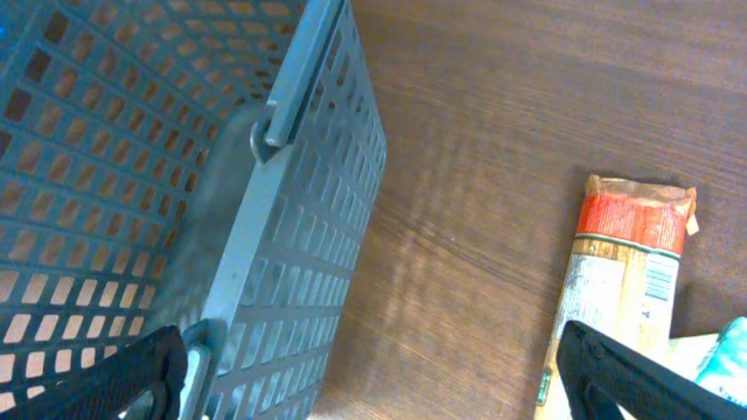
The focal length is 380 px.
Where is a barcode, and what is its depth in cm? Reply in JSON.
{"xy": [662, 266], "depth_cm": 32.9}
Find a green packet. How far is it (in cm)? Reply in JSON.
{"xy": [721, 377], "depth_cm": 29.4}
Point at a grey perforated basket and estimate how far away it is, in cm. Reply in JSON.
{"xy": [165, 232], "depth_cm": 44.6}
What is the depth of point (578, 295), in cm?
33.7
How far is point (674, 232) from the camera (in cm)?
33.5
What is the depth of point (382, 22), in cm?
52.4
